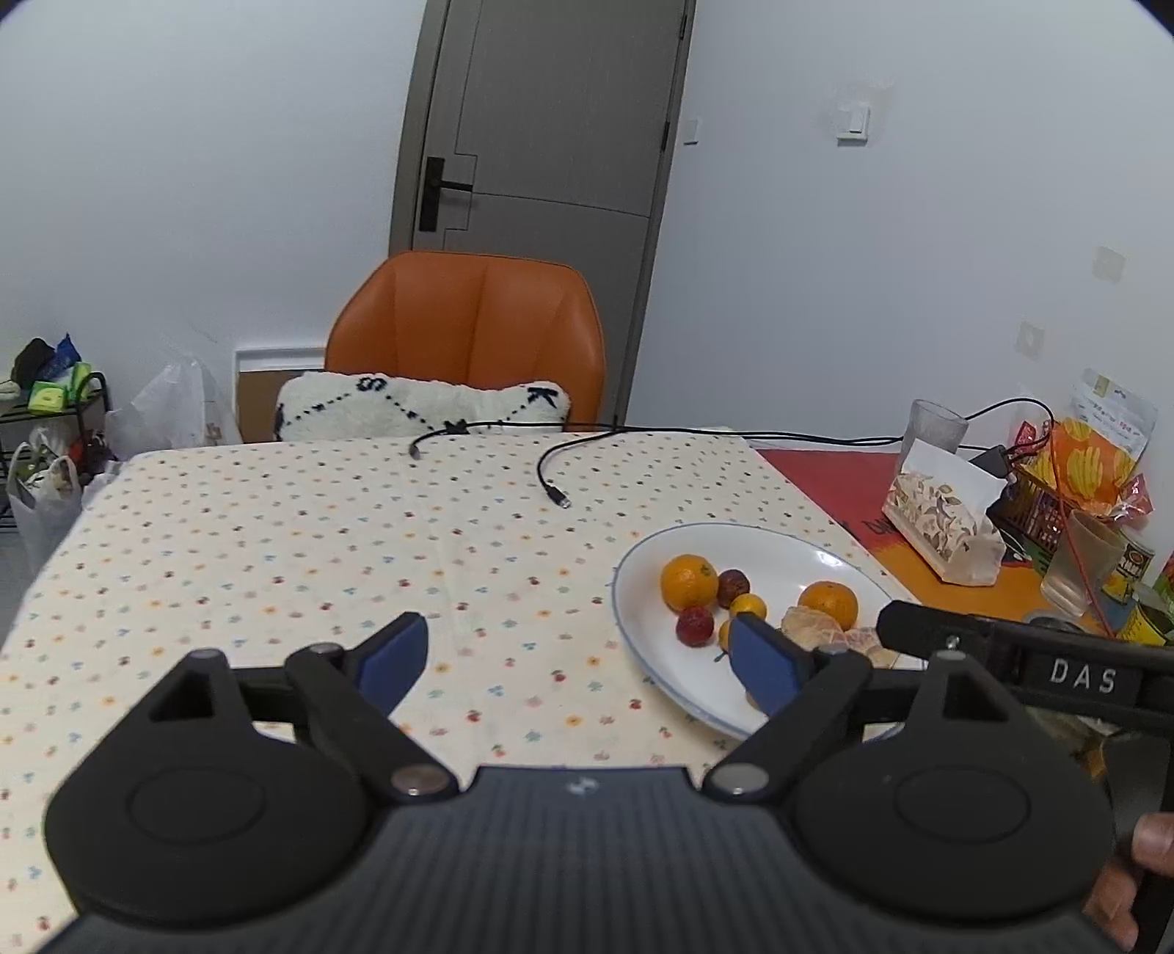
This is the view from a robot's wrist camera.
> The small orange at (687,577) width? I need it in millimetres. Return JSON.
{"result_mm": 37}
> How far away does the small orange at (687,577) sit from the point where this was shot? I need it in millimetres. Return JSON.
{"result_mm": 340}
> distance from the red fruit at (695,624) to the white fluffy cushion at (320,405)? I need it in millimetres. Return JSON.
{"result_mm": 689}
